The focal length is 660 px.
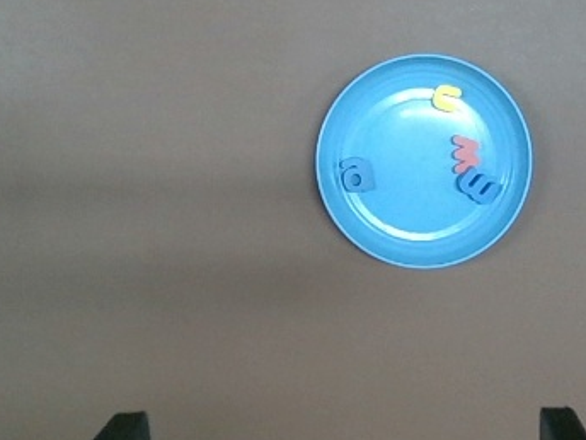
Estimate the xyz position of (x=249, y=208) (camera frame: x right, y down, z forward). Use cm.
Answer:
(-4.0, -1.1, 64.6)

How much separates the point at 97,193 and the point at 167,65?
141 millimetres

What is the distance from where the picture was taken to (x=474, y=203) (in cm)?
60.6

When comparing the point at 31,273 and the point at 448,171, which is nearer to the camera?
the point at 448,171

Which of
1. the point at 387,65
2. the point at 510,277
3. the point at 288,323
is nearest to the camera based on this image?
the point at 387,65

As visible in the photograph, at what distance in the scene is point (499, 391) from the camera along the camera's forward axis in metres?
0.642

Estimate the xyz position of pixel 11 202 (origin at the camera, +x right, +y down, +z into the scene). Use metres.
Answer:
(-0.268, -0.019, 0.678)

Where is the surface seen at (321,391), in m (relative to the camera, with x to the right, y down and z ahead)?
(0.029, 0.169, 0.668)

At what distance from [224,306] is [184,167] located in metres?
0.139

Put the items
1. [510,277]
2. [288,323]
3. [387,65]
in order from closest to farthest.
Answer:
[387,65] < [510,277] < [288,323]

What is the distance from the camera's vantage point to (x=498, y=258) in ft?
2.031

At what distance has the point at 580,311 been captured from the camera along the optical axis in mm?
617

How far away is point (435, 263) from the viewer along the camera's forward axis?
0.609 m

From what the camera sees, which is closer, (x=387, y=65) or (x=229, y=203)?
(x=387, y=65)

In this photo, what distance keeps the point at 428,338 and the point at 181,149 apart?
30.0 centimetres

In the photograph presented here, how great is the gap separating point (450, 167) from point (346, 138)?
10.1cm

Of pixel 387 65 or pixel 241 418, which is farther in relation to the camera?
pixel 241 418

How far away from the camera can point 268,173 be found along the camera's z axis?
63.7 centimetres

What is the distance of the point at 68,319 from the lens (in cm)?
69.2

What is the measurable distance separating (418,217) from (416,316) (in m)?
0.099

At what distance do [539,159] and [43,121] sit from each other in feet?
1.547

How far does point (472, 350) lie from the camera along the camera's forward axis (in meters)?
0.639

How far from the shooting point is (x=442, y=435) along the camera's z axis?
659 millimetres
